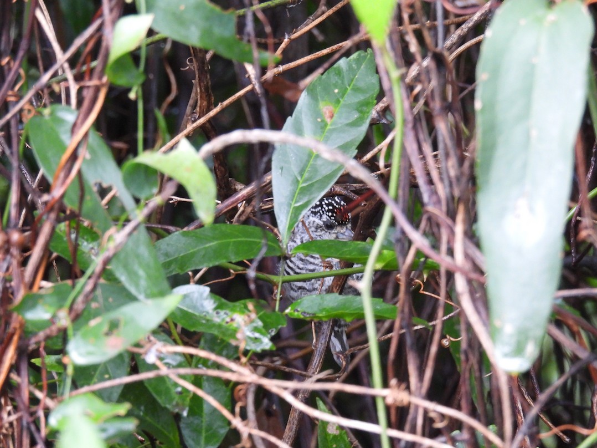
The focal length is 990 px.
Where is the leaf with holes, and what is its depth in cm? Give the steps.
Position in the image: (327, 125)
Edge pixels: (282, 242), (366, 50)
Size in the image = sqrt((366 - 282)**2 + (242 - 50)**2) = 210 px
Real size ~ 11.2 cm
Depth = focal length * real size / size in the image = 990 * 11.2 / 210 = 52.8 cm
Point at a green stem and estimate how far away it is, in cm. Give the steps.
Position in the image: (296, 276)
Edge pixels: (219, 265), (363, 270)
Size in the image = sqrt((363 - 219)**2 + (270 - 265)**2) = 144 px
Real size ~ 8.0 cm
Depth = focal length * real size / size in the image = 990 * 8.0 / 144 = 55.0 cm
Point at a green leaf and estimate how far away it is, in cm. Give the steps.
Position in the image: (91, 205)
Edge pixels: (44, 110), (160, 295)
Size in the image = sqrt((160 - 44)**2 + (295 - 110)**2) = 218 px
Real size ~ 9.3 cm
Depth = focal length * real size / size in the image = 990 * 9.3 / 218 = 42.2 cm
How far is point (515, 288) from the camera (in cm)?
36.8
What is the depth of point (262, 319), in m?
0.477
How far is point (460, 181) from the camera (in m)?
0.415
